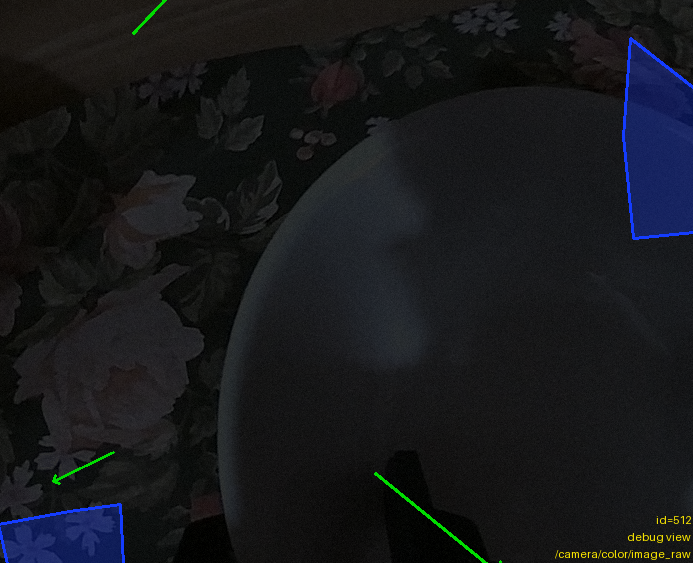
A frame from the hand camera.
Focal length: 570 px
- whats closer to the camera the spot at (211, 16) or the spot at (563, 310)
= spot at (563, 310)
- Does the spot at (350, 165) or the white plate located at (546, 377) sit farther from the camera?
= white plate located at (546, 377)
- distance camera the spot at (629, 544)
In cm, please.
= 12.0
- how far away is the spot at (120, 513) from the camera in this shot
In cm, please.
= 12.4
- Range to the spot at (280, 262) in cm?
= 10.1
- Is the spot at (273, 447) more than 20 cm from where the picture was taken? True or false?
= False
